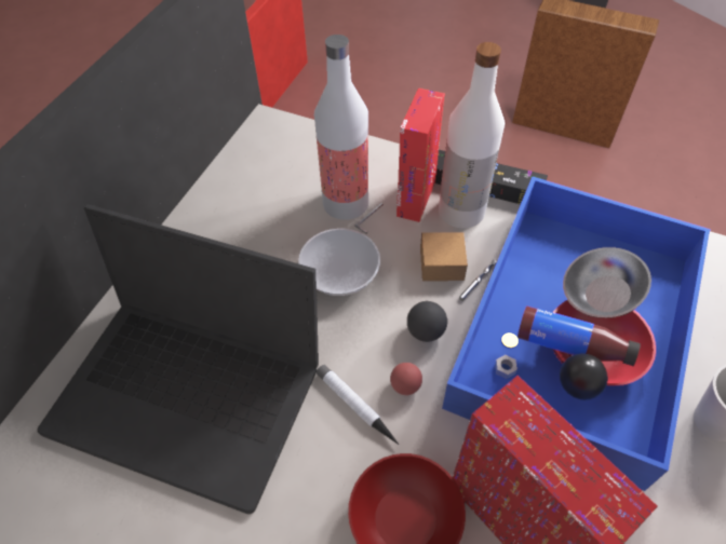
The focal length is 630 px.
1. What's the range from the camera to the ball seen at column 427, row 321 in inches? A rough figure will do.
33in.
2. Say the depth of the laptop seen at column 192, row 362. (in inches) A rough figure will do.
Looks like 34in.
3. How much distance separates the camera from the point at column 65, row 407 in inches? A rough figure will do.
Depth: 32in.
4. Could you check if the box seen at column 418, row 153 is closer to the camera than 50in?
yes
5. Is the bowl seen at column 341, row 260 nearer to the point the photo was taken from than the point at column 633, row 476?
no
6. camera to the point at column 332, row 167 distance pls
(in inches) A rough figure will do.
It's about 36in away.
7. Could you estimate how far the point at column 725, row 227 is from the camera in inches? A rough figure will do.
83in from the camera.
